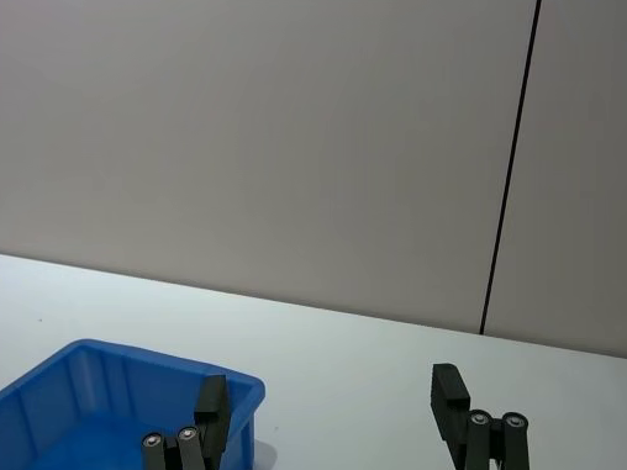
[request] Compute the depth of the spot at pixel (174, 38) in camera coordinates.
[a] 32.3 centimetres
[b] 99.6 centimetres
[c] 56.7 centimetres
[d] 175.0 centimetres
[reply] c
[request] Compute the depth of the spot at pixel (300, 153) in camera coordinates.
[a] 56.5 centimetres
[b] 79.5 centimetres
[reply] a
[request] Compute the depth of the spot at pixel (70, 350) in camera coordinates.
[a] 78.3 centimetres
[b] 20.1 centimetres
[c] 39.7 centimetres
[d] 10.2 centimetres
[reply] c
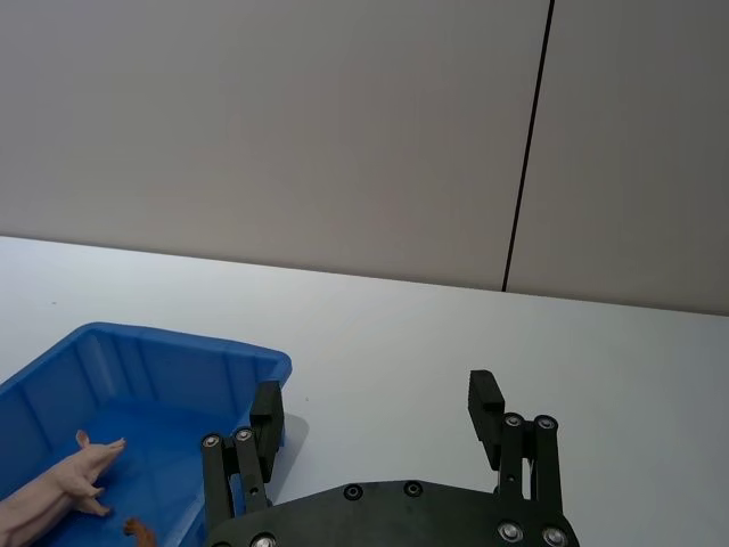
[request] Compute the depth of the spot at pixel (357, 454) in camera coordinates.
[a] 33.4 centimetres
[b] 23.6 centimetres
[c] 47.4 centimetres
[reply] a
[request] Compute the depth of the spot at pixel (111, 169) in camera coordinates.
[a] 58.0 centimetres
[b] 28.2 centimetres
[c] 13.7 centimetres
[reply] a
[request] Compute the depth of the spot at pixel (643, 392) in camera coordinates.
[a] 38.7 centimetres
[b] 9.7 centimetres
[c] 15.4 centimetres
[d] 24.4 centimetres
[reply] a
